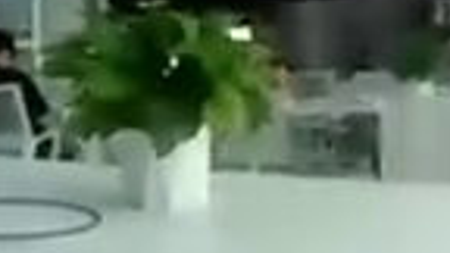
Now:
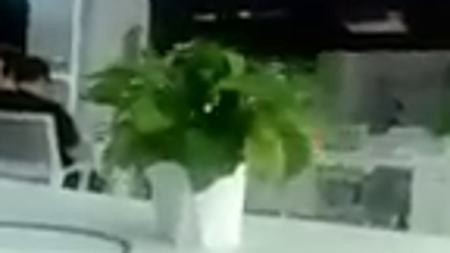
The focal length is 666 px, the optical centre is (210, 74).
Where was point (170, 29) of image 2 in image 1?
out of view
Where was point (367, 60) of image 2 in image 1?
[331, 6]
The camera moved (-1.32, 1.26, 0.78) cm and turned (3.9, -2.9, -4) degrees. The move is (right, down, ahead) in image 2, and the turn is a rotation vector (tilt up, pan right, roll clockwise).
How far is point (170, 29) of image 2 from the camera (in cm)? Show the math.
In image 1: out of view, so can't triangulate
Depth by eye ≈ 539.1 cm
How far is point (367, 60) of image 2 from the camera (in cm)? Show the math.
In image 1: (331, 6)
Lens distortion: small
Without the rotation = (331, 6) rotated by (-3.9, 2.9, 4) degrees = (368, 61)
Disparity in x = 368 - 367 = 1 px, too small to triangulate
Depth by eye ≈ 528.1 cm
